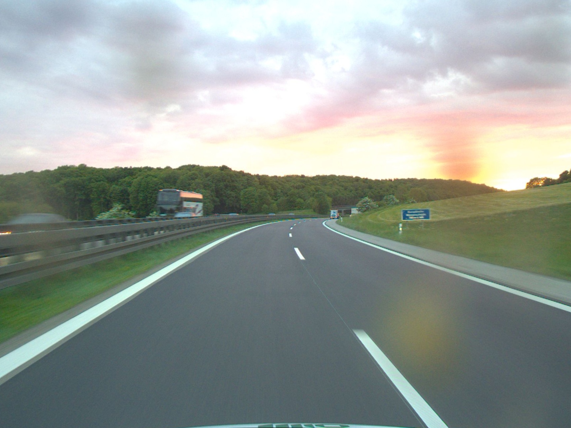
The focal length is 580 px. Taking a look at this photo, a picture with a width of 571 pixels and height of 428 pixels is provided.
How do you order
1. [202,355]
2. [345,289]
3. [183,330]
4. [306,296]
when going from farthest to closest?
1. [345,289]
2. [306,296]
3. [183,330]
4. [202,355]

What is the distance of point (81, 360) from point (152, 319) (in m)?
2.26

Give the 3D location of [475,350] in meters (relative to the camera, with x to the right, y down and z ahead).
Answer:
(2.14, 1.47, 6.56)

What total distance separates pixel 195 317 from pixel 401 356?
3377mm

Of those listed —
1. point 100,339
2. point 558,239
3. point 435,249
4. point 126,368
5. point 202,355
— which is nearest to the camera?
point 126,368

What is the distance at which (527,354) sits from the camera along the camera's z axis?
6417 millimetres

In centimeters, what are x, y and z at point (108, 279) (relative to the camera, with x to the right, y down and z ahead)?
(-365, 130, 1181)

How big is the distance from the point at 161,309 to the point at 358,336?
341 centimetres

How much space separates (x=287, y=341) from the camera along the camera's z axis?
22.6 ft

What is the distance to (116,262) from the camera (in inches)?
551

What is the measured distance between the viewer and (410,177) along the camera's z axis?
40.7 meters

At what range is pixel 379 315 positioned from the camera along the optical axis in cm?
874

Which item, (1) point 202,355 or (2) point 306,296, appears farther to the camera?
(2) point 306,296

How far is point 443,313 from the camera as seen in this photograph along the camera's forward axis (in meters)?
9.03

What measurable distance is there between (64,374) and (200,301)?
4555 millimetres

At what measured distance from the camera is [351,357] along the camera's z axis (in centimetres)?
617

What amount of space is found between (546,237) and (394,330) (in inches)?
1079

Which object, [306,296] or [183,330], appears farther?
[306,296]

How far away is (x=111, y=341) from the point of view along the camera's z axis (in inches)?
261

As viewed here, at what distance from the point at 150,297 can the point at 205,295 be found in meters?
0.99

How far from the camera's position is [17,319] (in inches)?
292

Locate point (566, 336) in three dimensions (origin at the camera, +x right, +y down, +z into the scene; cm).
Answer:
(358, 149, 742)

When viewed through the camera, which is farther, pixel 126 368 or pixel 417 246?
pixel 417 246
